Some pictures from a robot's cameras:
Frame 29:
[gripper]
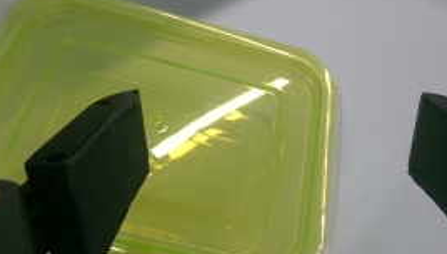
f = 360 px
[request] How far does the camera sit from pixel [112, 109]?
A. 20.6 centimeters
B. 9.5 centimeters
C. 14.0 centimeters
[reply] B
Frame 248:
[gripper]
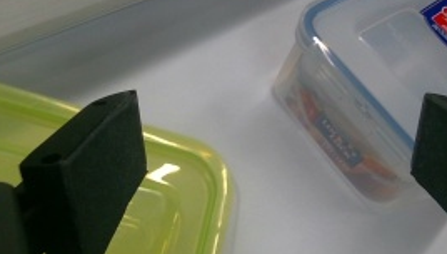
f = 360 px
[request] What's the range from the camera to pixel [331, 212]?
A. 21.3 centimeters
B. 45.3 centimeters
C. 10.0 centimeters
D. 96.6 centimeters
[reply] A
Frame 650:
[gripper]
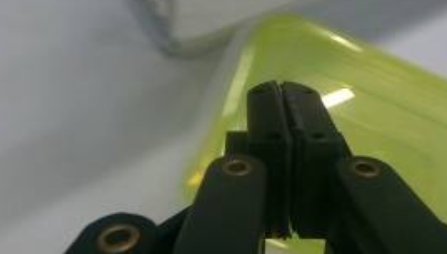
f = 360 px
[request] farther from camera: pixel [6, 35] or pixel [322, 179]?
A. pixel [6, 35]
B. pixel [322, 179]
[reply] A
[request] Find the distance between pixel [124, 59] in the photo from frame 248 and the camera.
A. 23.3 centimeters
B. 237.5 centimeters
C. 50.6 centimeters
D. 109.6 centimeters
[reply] A
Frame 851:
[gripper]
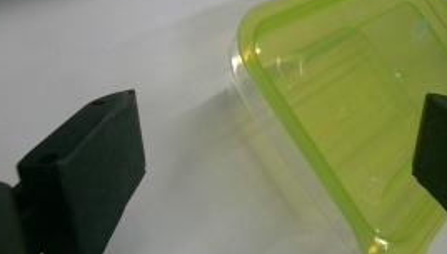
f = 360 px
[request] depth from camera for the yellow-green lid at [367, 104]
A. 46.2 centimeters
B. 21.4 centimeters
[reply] B
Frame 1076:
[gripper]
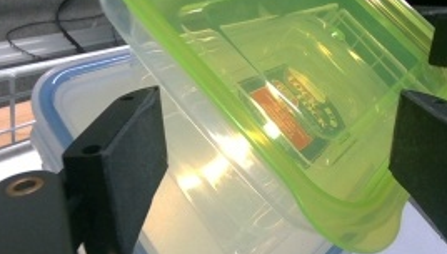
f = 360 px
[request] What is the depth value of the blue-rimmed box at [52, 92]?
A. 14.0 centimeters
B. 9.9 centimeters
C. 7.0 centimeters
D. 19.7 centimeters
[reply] A
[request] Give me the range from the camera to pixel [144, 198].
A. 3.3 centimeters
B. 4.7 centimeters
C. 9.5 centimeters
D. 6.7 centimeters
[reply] C
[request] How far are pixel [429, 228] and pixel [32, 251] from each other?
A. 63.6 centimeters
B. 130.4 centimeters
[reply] A
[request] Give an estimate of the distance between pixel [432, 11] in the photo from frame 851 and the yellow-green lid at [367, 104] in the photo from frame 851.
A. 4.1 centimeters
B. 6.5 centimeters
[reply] B
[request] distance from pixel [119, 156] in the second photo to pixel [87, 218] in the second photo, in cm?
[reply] 1.9 centimeters
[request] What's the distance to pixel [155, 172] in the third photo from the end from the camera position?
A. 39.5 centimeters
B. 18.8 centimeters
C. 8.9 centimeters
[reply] B
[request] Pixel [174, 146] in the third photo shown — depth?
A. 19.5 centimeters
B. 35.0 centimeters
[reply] A
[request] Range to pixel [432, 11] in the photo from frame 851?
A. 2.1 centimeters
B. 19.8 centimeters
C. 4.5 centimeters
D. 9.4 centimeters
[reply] B
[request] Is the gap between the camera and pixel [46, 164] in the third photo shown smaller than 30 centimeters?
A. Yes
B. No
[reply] A
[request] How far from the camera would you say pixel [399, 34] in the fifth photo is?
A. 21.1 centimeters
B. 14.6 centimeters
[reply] A
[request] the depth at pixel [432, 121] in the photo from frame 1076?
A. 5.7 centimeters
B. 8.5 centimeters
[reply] B
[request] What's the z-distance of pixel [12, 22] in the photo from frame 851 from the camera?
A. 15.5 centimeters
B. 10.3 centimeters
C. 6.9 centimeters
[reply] A
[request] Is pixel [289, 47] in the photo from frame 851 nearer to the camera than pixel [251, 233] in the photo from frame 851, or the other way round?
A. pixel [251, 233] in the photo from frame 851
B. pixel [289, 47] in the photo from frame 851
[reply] A
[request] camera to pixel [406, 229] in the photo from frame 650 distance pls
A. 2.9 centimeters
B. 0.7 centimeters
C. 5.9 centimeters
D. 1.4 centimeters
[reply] C
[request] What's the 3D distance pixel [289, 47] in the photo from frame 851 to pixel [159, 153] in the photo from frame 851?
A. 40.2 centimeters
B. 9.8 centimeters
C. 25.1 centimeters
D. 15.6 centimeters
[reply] B
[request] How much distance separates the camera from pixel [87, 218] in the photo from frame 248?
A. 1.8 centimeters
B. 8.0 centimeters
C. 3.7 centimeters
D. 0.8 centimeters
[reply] B
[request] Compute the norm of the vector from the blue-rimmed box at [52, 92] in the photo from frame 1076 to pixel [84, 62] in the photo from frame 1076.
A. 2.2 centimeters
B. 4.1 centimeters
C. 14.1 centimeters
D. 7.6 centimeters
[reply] A
